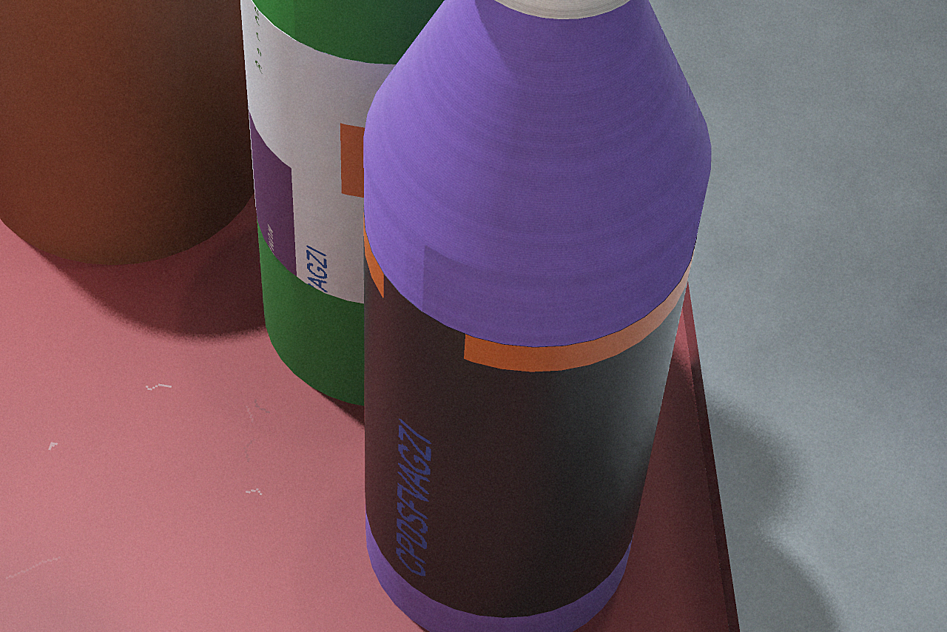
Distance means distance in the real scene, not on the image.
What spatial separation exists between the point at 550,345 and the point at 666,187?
3.4 cm

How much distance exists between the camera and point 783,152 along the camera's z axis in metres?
0.495

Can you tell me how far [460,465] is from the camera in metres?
0.365

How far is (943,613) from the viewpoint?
0.418m

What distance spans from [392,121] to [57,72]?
0.130 meters

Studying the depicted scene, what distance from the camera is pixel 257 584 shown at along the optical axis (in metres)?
0.428

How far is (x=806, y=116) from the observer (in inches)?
19.80

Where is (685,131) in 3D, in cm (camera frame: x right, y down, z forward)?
(3.5, -3.0, 32.0)

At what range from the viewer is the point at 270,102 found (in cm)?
38.9

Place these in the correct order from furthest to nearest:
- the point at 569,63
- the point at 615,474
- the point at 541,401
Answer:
the point at 615,474 > the point at 541,401 > the point at 569,63

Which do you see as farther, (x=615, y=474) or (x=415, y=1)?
(x=615, y=474)

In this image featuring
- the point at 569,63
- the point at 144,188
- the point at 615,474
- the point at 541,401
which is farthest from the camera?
the point at 144,188

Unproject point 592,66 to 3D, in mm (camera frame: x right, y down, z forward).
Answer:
(18, -38, 299)

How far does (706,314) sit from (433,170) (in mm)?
164

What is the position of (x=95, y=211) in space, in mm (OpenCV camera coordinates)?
(-89, -25, 462)

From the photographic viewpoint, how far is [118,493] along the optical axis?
0.440m

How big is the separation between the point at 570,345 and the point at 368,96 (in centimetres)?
7.2

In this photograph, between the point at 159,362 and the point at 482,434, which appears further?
the point at 159,362

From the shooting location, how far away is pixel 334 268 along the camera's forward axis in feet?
1.370

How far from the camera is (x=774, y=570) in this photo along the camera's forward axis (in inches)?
16.65

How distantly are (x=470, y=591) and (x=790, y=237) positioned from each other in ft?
0.438

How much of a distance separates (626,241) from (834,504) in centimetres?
14.0
